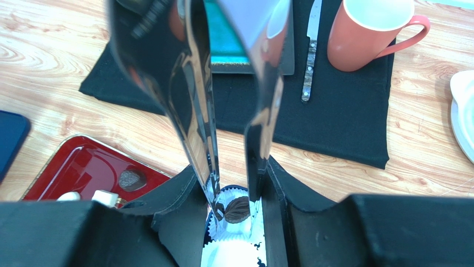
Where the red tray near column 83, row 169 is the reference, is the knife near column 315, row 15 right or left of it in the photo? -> right
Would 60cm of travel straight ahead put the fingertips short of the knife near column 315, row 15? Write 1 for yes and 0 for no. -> 0
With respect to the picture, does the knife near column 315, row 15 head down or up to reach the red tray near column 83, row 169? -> down
